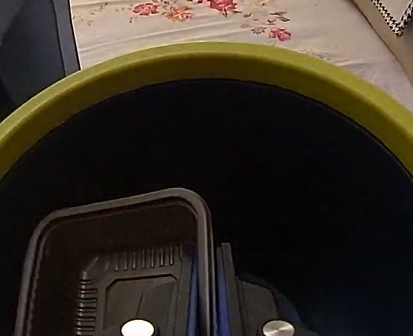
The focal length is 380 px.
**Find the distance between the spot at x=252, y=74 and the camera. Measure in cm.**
about 17.8 centimeters

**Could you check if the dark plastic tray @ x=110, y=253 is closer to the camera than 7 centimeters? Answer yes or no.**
no

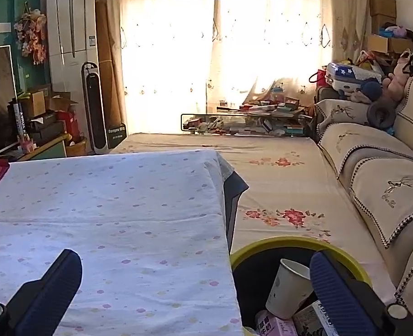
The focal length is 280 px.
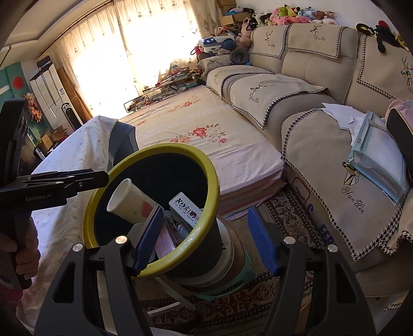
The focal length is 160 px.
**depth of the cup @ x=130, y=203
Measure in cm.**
about 20.5 centimeters

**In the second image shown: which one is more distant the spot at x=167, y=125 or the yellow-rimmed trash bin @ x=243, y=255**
the spot at x=167, y=125

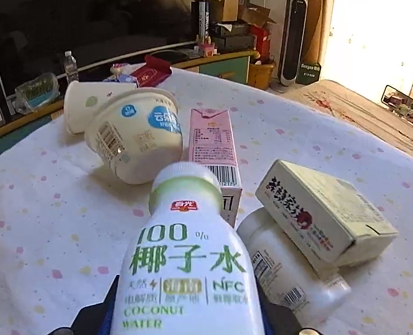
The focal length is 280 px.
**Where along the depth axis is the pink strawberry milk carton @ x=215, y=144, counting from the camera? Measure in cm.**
about 23.0 centimeters

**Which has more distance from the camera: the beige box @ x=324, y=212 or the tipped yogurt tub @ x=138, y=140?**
the tipped yogurt tub

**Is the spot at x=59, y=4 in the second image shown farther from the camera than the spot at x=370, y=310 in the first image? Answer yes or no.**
yes

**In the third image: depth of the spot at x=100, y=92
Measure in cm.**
about 210.0 centimeters

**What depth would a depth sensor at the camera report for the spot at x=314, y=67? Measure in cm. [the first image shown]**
about 16.6 centimeters

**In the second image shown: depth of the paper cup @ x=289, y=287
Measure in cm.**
about 39.6 centimeters

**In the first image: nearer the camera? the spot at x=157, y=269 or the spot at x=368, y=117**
the spot at x=157, y=269

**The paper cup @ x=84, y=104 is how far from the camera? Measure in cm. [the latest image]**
about 29.6 centimeters

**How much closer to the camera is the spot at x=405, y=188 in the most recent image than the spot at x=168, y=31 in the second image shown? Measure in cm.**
242.8 centimeters

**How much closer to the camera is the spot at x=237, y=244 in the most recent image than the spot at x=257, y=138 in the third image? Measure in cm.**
85.5 centimeters

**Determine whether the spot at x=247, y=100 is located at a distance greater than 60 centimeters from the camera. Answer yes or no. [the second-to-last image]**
yes

